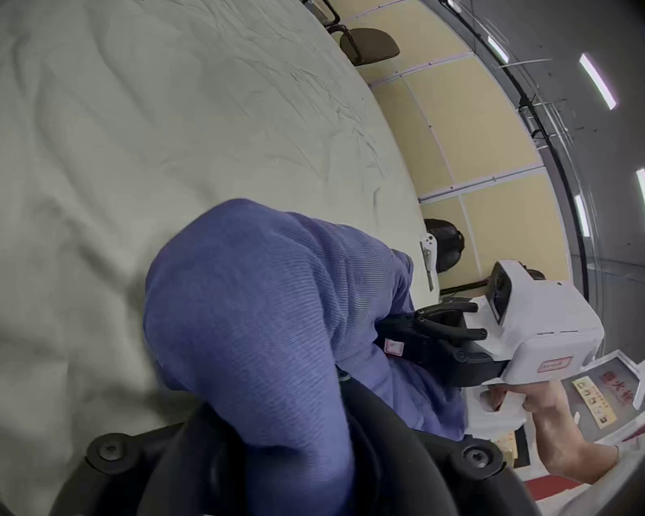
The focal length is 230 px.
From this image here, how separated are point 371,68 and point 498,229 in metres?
1.51

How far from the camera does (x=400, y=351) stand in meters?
0.19

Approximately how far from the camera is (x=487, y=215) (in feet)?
3.94

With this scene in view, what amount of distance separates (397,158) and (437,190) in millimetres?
640

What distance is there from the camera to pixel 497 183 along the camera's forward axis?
1150 mm

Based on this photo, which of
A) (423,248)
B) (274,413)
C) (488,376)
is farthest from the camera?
(423,248)

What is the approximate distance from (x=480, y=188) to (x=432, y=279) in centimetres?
90.2

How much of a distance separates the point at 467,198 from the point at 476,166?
22.3 cm

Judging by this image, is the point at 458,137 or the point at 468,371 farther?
the point at 458,137

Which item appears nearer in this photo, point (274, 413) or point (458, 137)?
point (274, 413)

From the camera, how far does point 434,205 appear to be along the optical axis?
1.35 m

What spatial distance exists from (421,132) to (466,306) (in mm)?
1560

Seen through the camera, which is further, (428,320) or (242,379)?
(428,320)

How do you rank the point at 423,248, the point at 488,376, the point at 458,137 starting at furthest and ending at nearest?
1. the point at 458,137
2. the point at 423,248
3. the point at 488,376

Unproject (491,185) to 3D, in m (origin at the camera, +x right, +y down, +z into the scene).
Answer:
(1.063, -0.443, 1.171)

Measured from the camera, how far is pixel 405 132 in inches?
54.98

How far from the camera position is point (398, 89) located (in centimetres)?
137.9

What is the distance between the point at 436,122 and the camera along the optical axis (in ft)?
4.25

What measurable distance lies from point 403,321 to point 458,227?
1.38 metres

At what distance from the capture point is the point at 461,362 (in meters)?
0.14

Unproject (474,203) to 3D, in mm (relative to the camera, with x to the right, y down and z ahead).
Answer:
(950, -335, 1236)

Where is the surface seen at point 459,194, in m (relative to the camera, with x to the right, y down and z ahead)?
(0.866, -0.391, 1.275)

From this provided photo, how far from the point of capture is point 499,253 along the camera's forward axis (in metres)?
1.18
